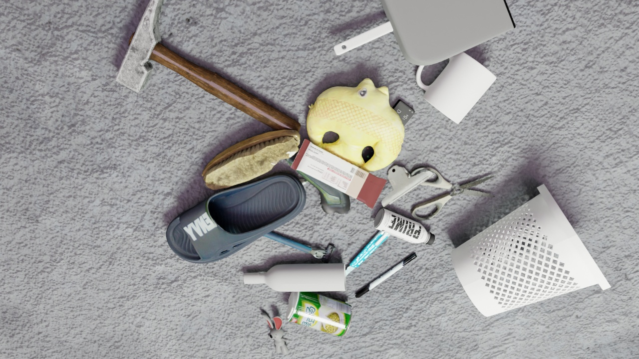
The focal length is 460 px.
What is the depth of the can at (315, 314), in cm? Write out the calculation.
Edge pixels: (288, 302), (350, 322)
Real span ≈ 13.0 cm
Span in the image = sqrt((350 - 288)^2 + (322 - 302)^2) = 65 px
Distance from the camera = focal length * real span / span in the image = 460 * 13.0 / 65 = 92.0 cm
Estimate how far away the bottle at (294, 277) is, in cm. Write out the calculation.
Edge pixels: (243, 278), (345, 277)
Real span ≈ 19.7 cm
Span in the image = sqrt((345 - 243)^2 + (278 - 277)^2) = 102 px
Distance from the camera = focal length * real span / span in the image = 460 * 19.7 / 102 = 88.8 cm
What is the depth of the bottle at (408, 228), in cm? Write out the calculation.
Edge pixels: (375, 216), (434, 240)
Real span ≈ 11.9 cm
Span in the image = sqrt((434 - 375)^2 + (240 - 216)^2) = 64 px
Distance from the camera = focal length * real span / span in the image = 460 * 11.9 / 64 = 85.5 cm
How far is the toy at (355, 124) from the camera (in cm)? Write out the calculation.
Edge pixels: (306, 126), (404, 126)
Real span ≈ 16.2 cm
Span in the image = 404 - 306 = 98 px
Distance from the camera = focal length * real span / span in the image = 460 * 16.2 / 98 = 76.0 cm
